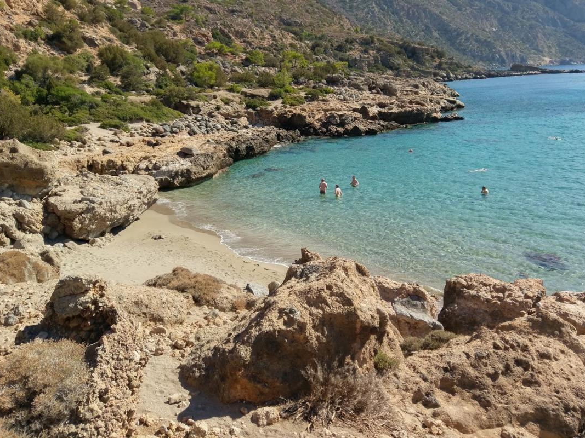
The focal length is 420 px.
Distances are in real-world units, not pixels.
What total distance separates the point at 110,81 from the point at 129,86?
163 cm

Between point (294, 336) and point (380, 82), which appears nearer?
point (294, 336)

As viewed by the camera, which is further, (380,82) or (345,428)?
(380,82)

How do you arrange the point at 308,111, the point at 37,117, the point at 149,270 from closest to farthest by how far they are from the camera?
the point at 149,270 < the point at 37,117 < the point at 308,111

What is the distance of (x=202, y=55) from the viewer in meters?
58.5

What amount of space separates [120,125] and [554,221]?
23.9 m

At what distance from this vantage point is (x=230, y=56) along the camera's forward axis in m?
62.0

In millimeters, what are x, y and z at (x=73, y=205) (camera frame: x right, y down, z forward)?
(-6365, -407, 12377)

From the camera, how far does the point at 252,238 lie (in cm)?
1446

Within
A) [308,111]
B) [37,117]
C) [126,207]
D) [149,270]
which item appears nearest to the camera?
[149,270]

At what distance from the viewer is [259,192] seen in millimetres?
20209

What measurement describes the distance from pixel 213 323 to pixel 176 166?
15.7 metres

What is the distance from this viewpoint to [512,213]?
15.5 m

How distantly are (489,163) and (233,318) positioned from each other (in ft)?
70.2

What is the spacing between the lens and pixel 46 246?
11206 mm

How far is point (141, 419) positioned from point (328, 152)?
27131 millimetres

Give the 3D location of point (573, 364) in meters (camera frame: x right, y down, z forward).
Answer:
(3.26, 1.69, 4.88)

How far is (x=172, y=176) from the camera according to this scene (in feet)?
68.3

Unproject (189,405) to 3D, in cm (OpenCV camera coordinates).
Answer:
(-103, 188, 427)

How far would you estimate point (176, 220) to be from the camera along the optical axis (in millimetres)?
16400

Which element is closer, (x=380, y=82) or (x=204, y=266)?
(x=204, y=266)

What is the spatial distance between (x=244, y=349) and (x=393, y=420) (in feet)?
5.28

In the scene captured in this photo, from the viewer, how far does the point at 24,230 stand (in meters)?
11.7
